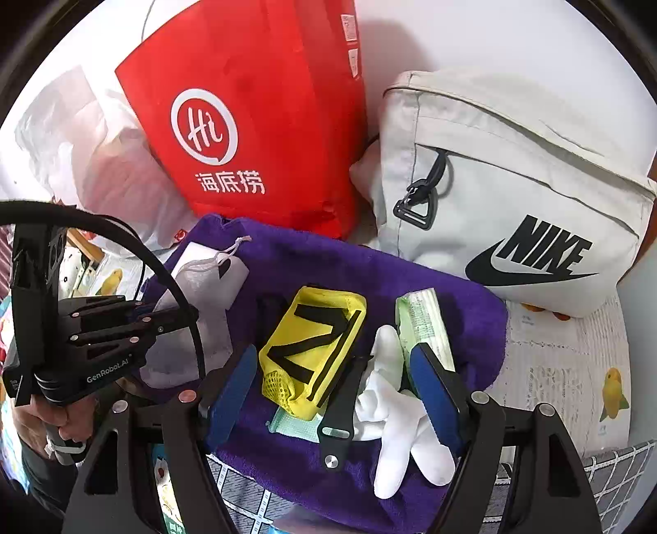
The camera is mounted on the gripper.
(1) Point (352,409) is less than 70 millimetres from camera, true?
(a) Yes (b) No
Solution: b
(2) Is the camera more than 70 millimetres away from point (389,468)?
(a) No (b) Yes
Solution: b
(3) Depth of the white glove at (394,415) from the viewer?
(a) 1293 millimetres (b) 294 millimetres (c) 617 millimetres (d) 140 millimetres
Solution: d
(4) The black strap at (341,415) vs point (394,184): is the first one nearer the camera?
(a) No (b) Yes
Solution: b
